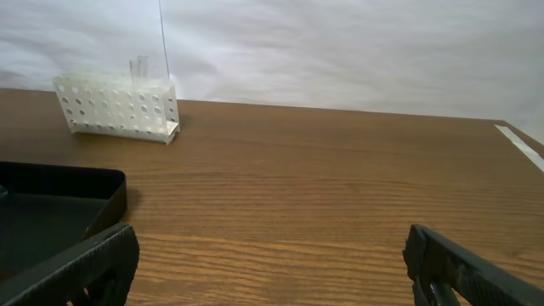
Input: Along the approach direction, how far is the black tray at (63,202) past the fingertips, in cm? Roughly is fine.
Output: 19 cm
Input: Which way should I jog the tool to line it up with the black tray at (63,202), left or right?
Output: Left
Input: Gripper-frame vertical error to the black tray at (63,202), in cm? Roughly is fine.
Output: 14 cm down
